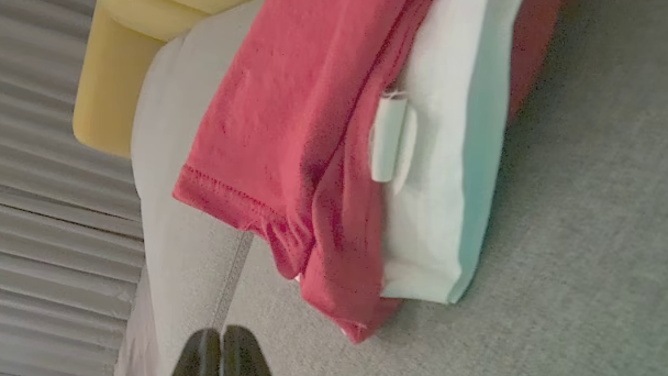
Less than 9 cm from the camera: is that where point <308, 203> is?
Nope.
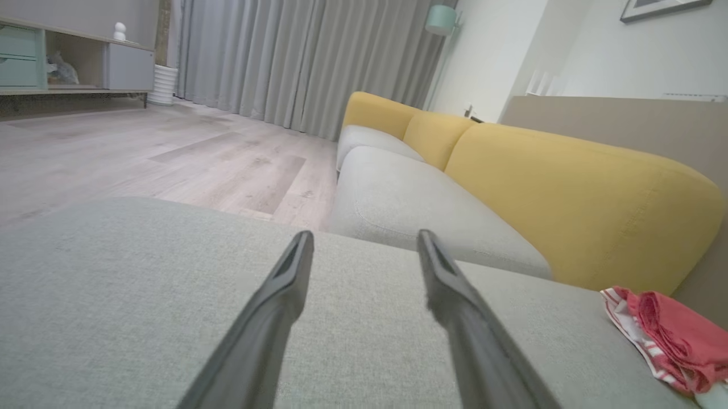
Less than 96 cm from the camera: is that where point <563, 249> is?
Yep.
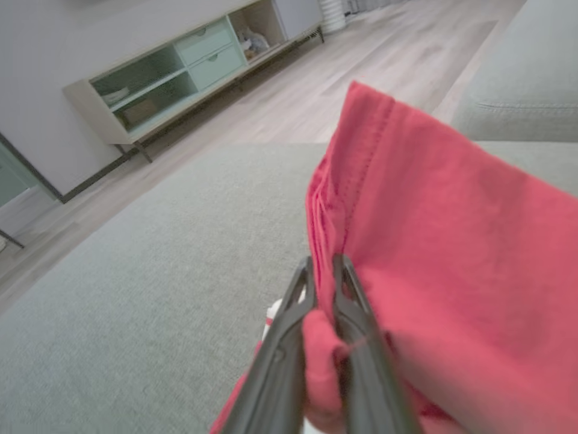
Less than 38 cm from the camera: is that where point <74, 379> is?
Yep.
